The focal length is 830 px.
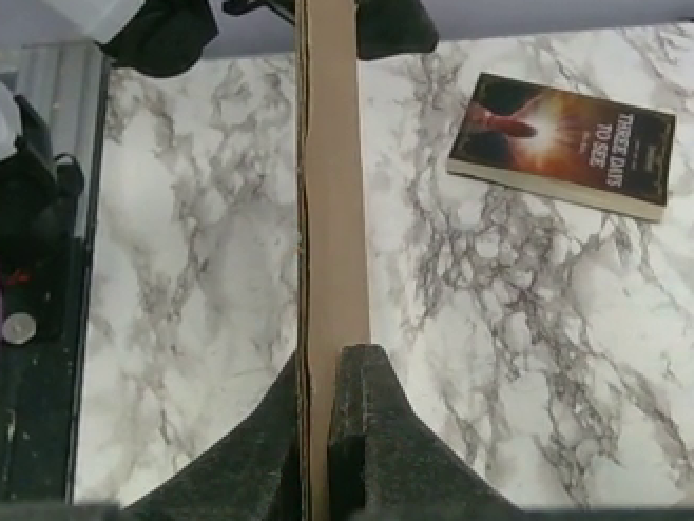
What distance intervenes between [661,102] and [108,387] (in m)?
0.622

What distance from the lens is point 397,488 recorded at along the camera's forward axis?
8.2 centimetres

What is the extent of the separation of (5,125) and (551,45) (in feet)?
1.923

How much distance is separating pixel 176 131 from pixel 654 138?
1.595 ft

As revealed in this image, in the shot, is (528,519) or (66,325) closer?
(528,519)

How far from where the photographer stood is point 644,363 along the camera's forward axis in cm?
68.6

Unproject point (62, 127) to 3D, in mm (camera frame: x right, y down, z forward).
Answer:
(-293, -137, 864)

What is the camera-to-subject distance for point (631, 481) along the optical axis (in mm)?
627

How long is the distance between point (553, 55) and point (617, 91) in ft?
0.275

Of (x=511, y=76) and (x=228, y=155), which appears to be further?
(x=511, y=76)

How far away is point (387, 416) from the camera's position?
105 mm

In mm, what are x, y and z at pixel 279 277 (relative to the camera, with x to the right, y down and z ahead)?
(-60, 15, 747)

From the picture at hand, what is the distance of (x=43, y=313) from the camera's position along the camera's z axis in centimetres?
72.5

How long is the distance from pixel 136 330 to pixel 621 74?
57.4cm

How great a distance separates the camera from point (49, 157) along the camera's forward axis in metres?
0.683

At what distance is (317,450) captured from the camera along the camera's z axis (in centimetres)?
9.9

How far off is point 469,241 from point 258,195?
0.207 meters

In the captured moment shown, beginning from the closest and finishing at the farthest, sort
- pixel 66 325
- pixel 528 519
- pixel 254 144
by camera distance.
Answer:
pixel 528 519
pixel 66 325
pixel 254 144

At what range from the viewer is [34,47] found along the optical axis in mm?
939

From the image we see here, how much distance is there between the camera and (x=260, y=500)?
80 mm

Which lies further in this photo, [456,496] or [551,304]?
[551,304]

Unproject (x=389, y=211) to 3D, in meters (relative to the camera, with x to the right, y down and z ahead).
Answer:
(0.040, -0.046, 0.788)

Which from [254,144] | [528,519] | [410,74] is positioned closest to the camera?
[528,519]
